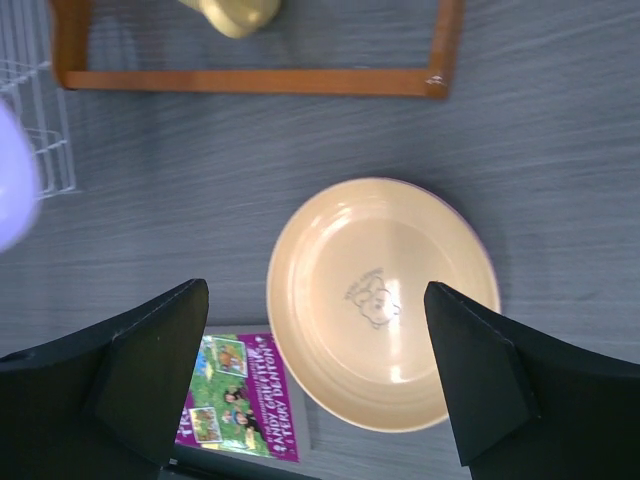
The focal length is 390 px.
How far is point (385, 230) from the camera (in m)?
0.33
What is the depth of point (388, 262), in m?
0.33
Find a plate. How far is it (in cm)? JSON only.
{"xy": [356, 257], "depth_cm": 33.7}
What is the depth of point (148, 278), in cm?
48.0
